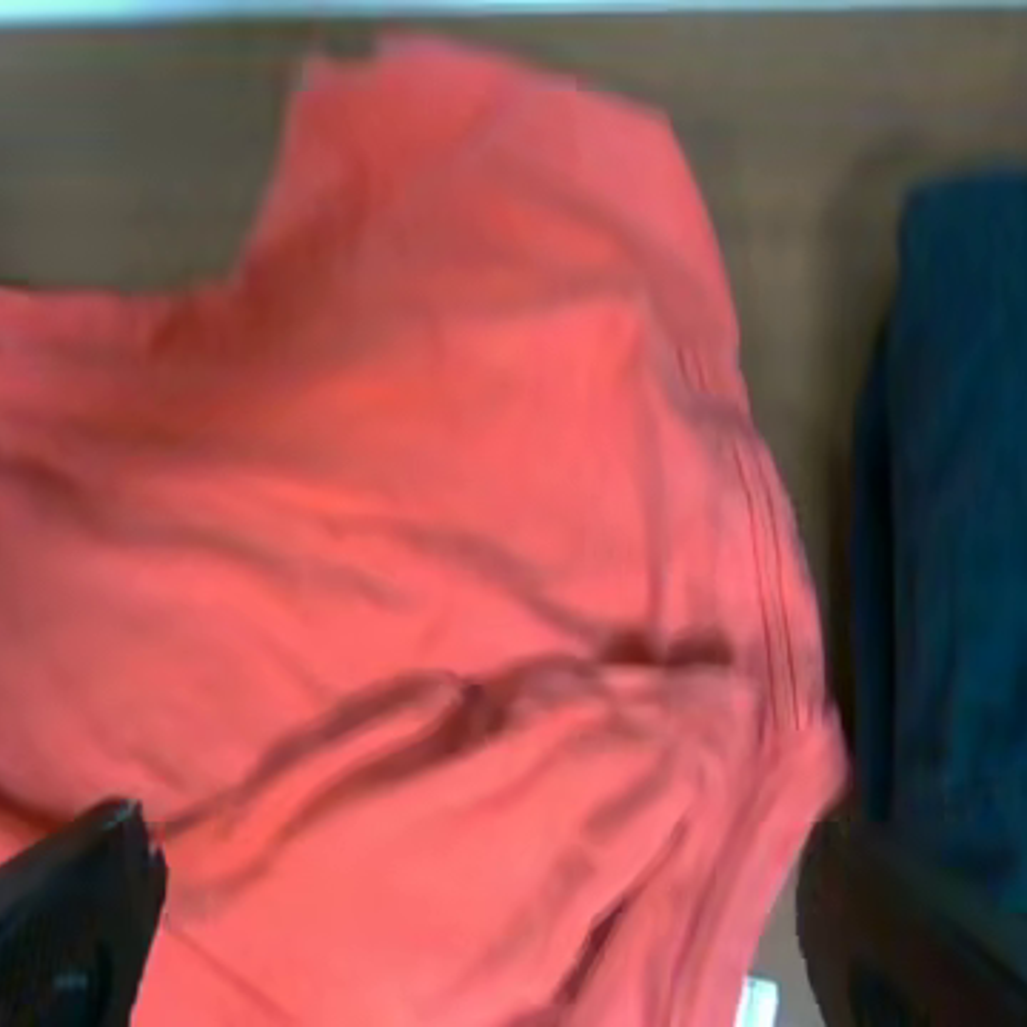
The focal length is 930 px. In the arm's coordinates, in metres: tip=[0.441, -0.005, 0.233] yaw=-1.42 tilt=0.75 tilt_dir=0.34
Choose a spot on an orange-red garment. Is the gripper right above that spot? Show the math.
Orange-red garment: pixel (298, 552)
Spot straight below the gripper: (597, 819)
Offset right in the picture: about -0.114 m
Offset up in the picture: about 0.099 m
Picture right, in the arm's axes = (cos(yaw), sin(yaw)) = (cos(-1.42), sin(-1.42)) = (0.150, -0.989)
Picture up, in the arm's axes = (-sin(yaw), cos(yaw)) = (0.989, 0.150)
Move = offset right * picture right + offset up * picture up = -0.114 * (0.150, -0.989) + 0.099 * (0.989, 0.150) = (0.081, 0.128) m
Target = tip + move = (0.441, -0.005) + (0.081, 0.128) = (0.522, 0.123) m
Length of the move = sqrt(0.081^2 + 0.128^2) = 0.151 m
Lined up (within 0.02 m)? 0.151 >= 0.02, so no
